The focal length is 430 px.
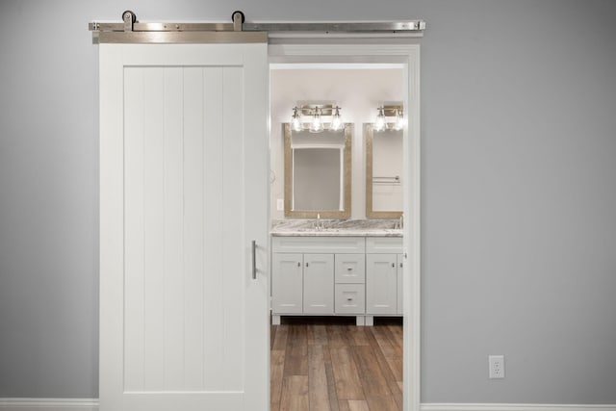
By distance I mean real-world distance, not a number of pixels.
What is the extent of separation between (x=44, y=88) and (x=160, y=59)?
646 millimetres

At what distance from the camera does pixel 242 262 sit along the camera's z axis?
2.19m

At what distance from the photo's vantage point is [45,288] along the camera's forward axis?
2.27 meters

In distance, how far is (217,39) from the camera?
218cm

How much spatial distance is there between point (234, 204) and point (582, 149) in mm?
1835

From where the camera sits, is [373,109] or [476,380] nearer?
[476,380]

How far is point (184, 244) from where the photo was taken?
7.22ft

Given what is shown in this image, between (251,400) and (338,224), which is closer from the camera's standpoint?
(251,400)

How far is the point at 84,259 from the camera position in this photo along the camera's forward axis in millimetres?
2273

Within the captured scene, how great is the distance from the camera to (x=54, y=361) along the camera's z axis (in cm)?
228

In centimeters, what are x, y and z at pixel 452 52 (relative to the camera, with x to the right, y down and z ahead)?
(76, -80, 225)

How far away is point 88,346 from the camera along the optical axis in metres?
2.28

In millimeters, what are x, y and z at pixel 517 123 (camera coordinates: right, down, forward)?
(1094, -428, 2258)

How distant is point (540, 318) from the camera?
2266 millimetres

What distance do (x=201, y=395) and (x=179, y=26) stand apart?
1879 millimetres

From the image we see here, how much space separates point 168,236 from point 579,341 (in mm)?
2209

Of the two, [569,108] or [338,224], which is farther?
[338,224]

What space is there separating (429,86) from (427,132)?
241mm

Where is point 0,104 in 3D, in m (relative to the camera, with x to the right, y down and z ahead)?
(-1.61, -0.53, 2.26)

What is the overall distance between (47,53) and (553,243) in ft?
9.26

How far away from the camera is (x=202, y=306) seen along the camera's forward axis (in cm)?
220
